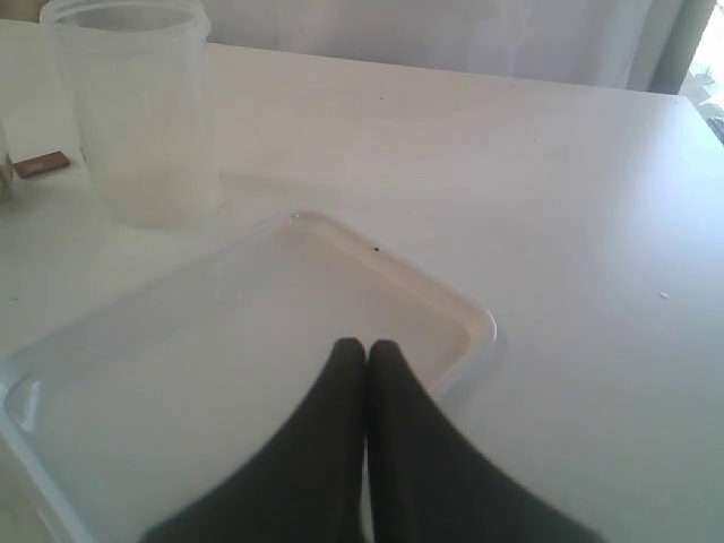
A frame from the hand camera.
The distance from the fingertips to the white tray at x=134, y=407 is 18.6 cm.
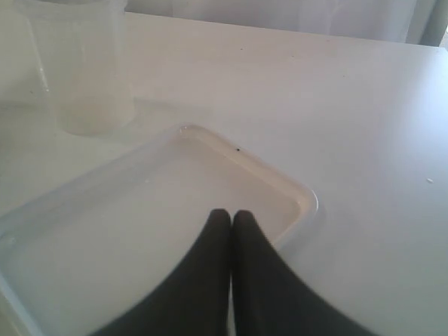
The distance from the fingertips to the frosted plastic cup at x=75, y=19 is 25.8 cm.
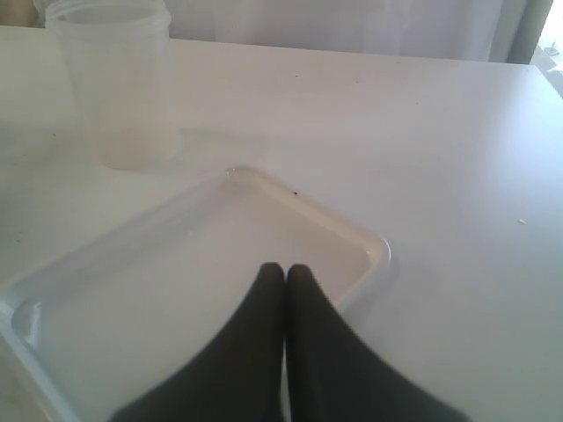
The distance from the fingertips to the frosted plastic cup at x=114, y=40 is 25.8 cm.
